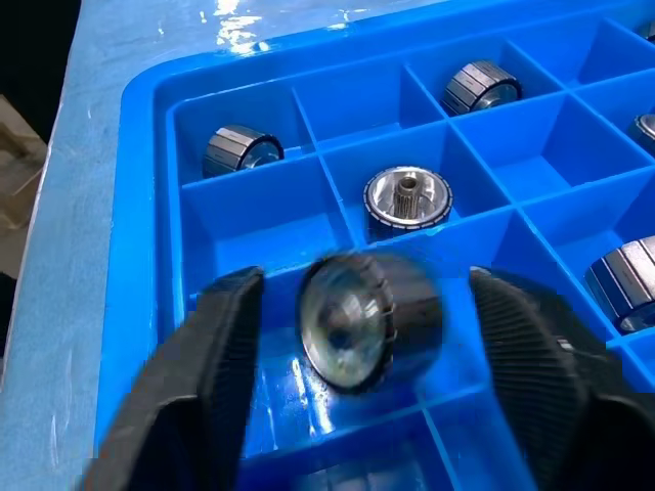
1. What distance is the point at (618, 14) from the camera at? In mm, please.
Around 192mm.
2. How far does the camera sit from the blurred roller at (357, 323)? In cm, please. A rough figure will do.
Around 9cm.
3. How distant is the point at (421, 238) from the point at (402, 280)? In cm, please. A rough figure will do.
Around 4cm.
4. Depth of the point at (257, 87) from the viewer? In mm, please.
Around 170mm.
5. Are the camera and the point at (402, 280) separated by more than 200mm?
Nope.
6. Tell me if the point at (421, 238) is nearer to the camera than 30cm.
Yep.
